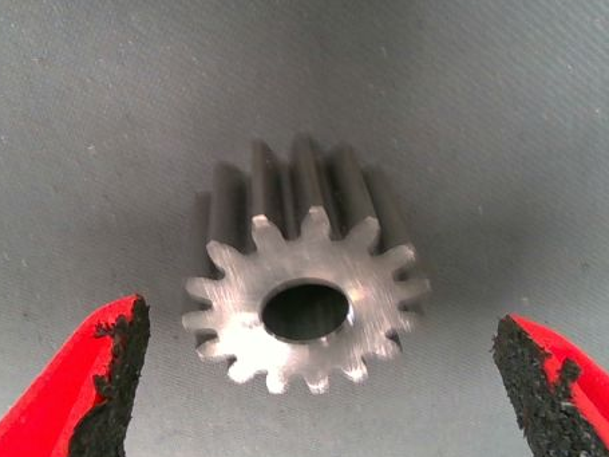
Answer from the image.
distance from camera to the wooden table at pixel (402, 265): not in view
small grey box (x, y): not in frame
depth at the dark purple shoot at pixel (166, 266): dark purple shoot not visible
